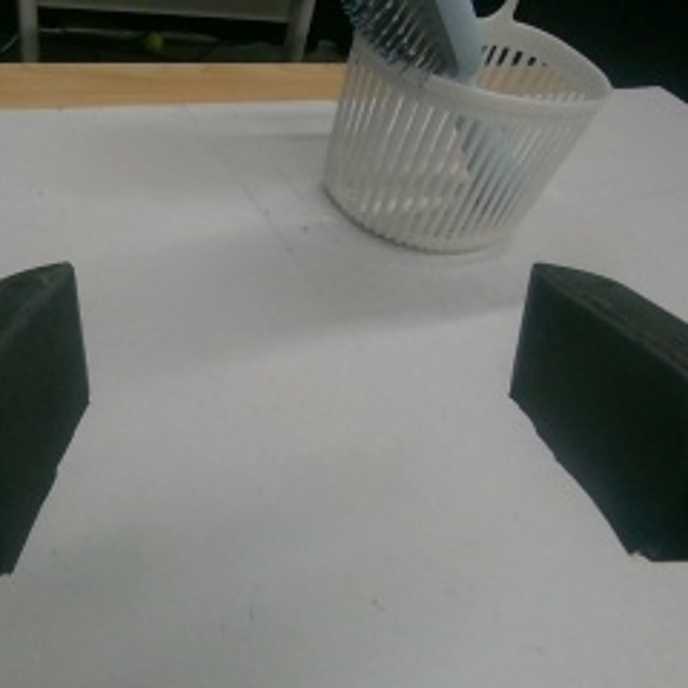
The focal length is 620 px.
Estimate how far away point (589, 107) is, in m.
0.30
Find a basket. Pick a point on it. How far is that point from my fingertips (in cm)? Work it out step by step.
Where the fingertips would meet: pixel (297, 317), depth ≈ 10.8 cm
Basket: pixel (448, 150), depth ≈ 29.8 cm
Forward = object depth − fingertip depth = 29.8 − 10.8 = 19.0 cm
Right of the fingertips ≈ 8.1 cm
Down from the fingertips ≈ -8.8 cm
Straight-line distance = √(forward² + right² + down²) = √(19.0² + 8.1² + (-8.8)²) = 22.5 cm
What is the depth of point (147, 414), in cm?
23.7
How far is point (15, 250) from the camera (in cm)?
28.2
